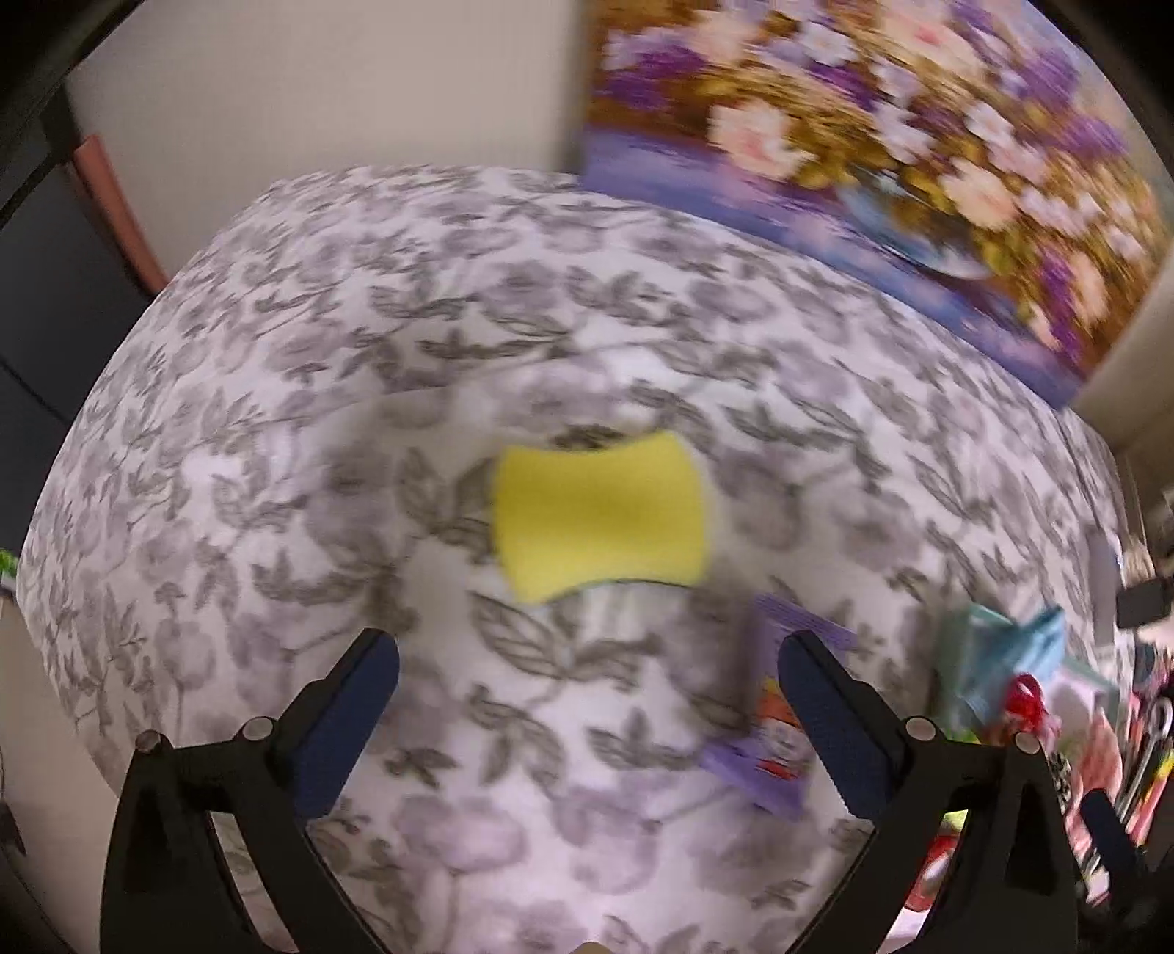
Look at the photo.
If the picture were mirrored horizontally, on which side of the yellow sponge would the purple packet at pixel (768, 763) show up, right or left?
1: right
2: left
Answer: 2
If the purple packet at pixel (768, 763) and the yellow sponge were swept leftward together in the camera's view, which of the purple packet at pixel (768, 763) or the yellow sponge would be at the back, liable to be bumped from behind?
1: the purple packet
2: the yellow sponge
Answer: 1
